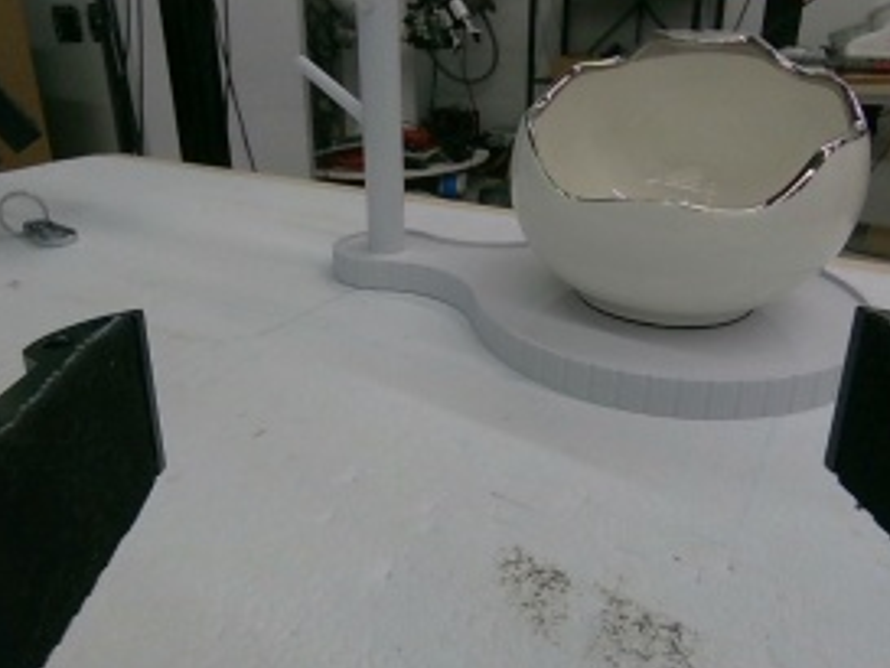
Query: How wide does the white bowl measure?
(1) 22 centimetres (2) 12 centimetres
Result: 2
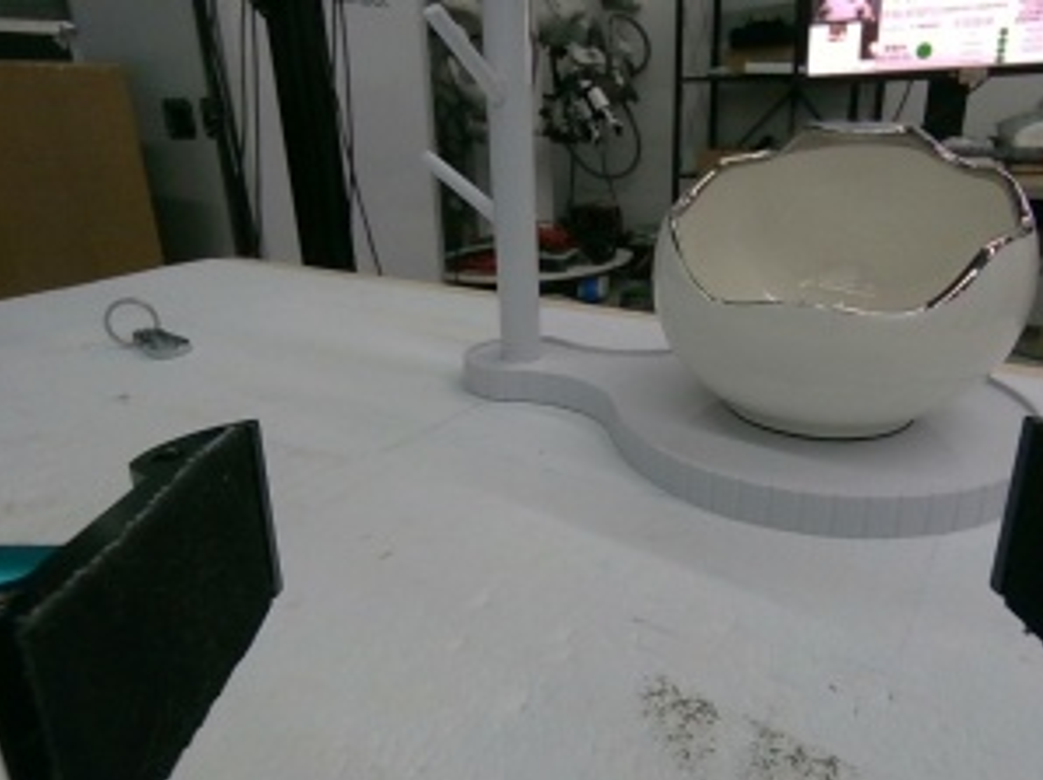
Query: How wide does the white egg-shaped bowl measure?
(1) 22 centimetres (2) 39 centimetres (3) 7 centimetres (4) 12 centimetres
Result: 4
